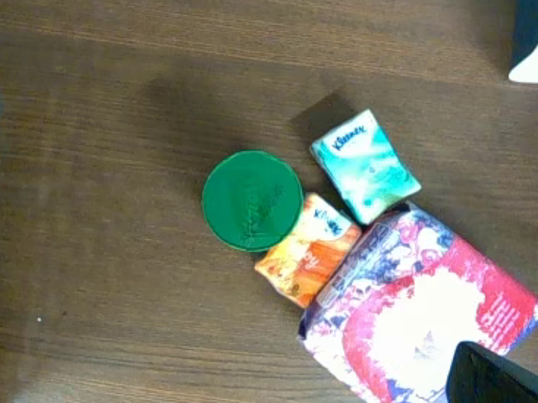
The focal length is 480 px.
teleop here, will the teal packet near x=354, y=151 fit between the pads at 10 cm open?
Answer:
Yep.
Check whether the width of the green lid near x=252, y=194 is under 3 cm.
Answer:
Nope.
Determine the length of the teal packet near x=354, y=151. Give it in centimetres. Number only.
Answer:
7.1
farther from camera: the green lid near x=252, y=194 or the teal packet near x=354, y=151?
Answer:
teal packet
